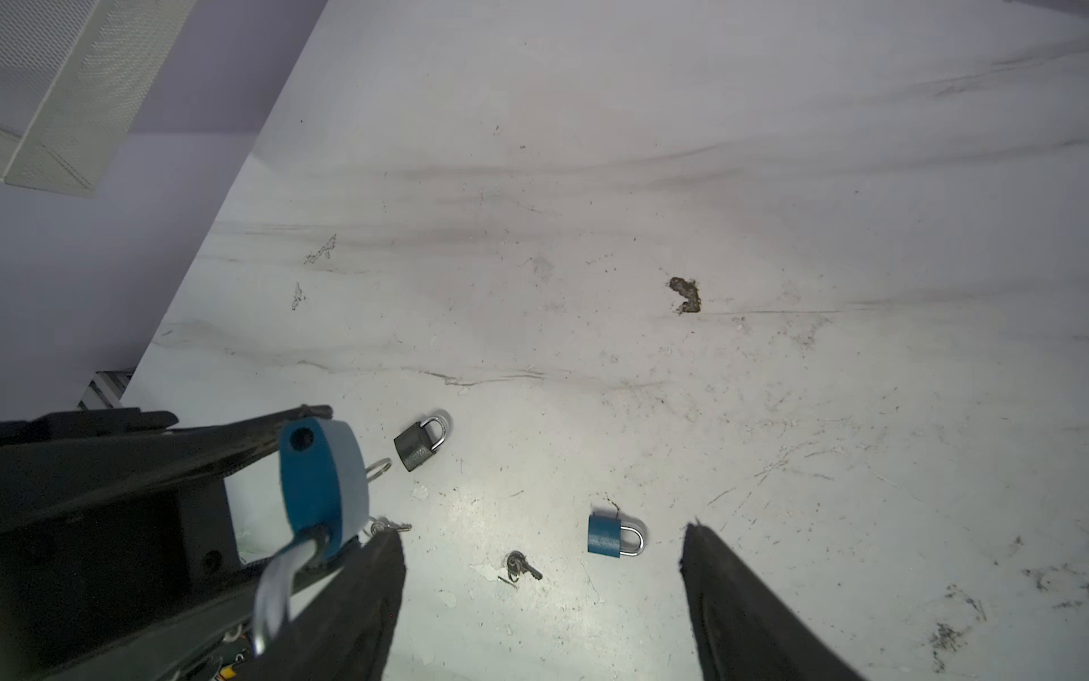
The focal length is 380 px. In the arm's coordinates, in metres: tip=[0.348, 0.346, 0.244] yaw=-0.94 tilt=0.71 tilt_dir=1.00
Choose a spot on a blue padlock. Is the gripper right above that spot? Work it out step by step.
Blue padlock: at (603, 533)
Where the gripper would land: (619, 450)
Gap right in the picture ≈ -0.014 m
Gap up in the picture ≈ -0.055 m
Picture right, in the arm's axes = (cos(yaw), sin(yaw)) = (cos(-0.94), sin(-0.94)) = (0.590, -0.808)
Picture up, in the arm's axes = (-sin(yaw), cos(yaw)) = (0.808, 0.590)
Move = gap right × picture right + gap up × picture up = -0.014 × (0.590, -0.808) + (-0.055) × (0.808, 0.590) = (-0.053, -0.021) m
Goal = tip + move = (0.348, 0.346) + (-0.053, -0.021) = (0.295, 0.325) m
Length of the move = √((-0.053)² + (-0.021)²) = 0.057 m
Lined up (within 0.02 m)? 0.057 ≥ 0.02, so no
